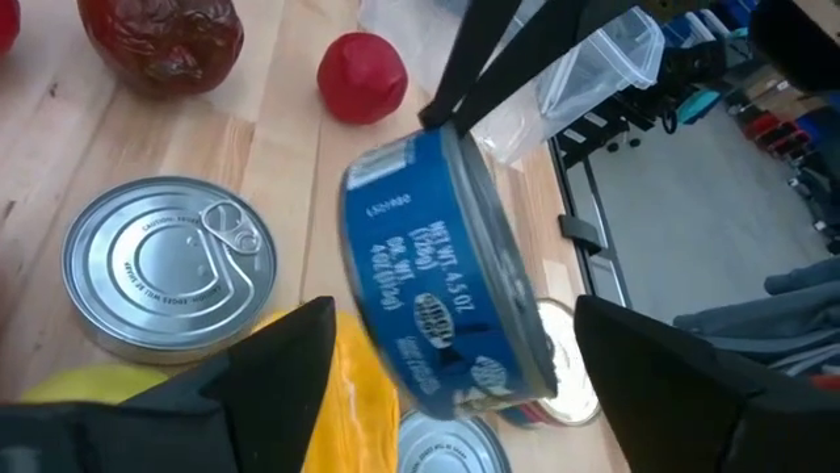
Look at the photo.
to point at the lifted can at x=440, y=284 how must the gripper move in left right and up down
Answer:
0.6 centimetres to the left, 1.7 centimetres up
Looking at this photo, what's the depth of the lifted can at x=440, y=284?
Answer:
Roughly 8.8 centimetres
